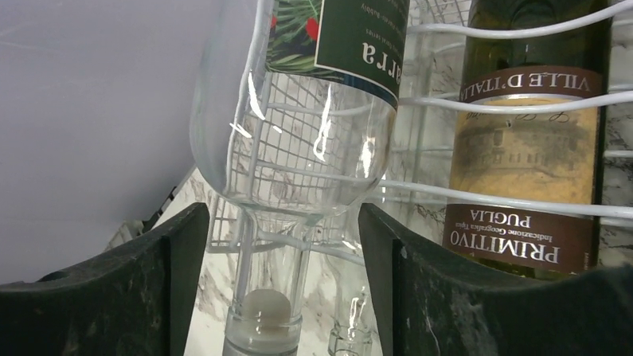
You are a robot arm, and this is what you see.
By how much should the gripper move forward to bring its tips level with the bottle at (526,156)?
0.033 meters
Compute the lateral displacement of the bottle at (526,156) from the center of the fingertips.
Right: 0.120 meters
